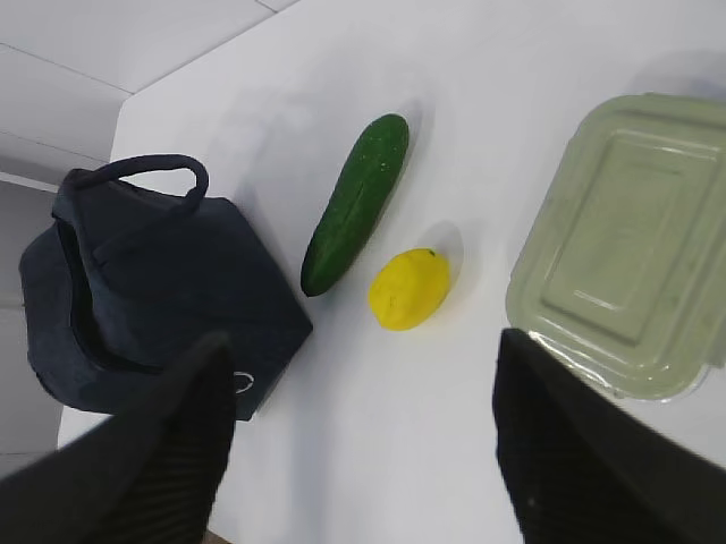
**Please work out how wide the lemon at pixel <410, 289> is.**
The lemon at pixel <410, 289>: about 6.5 centimeters.

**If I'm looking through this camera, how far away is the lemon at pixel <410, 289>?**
37.8 centimeters.

